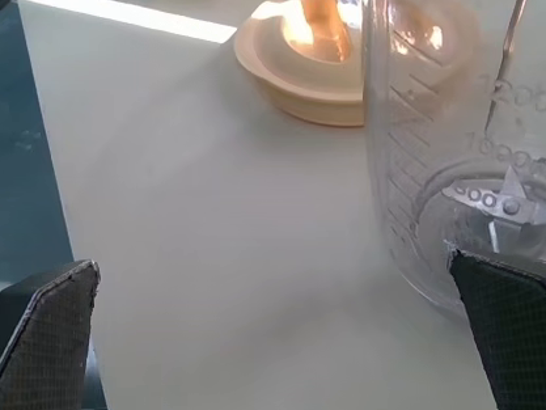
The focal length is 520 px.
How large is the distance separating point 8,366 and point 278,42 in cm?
27.7

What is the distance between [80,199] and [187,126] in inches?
3.01

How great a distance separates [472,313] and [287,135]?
0.21 m

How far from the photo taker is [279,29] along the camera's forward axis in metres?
0.32

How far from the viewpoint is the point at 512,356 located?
84mm

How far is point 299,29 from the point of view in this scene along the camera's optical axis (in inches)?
12.86

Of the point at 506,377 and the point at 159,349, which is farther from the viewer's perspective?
the point at 159,349

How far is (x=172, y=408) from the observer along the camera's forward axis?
200 mm

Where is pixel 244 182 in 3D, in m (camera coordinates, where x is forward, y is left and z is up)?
(0.274, 0.015, 0.011)

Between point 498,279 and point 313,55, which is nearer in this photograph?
point 498,279

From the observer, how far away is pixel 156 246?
254mm

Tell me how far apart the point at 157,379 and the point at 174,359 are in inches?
0.43

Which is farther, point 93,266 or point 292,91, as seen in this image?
point 292,91

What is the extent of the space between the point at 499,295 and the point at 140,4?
1.252 ft

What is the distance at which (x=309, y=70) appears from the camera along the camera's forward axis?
0.29 m

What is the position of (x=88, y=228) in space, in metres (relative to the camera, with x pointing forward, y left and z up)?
(0.268, 0.099, -0.013)

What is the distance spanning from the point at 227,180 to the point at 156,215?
1.66 inches

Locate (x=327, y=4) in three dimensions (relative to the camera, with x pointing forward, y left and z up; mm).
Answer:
(328, -33, 122)

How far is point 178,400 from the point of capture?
0.20 metres

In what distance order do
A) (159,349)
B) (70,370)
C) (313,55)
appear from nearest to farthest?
(70,370) → (159,349) → (313,55)

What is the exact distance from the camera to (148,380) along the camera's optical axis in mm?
208

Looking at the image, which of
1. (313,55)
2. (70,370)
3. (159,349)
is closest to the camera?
(70,370)

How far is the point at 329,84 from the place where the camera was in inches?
11.13
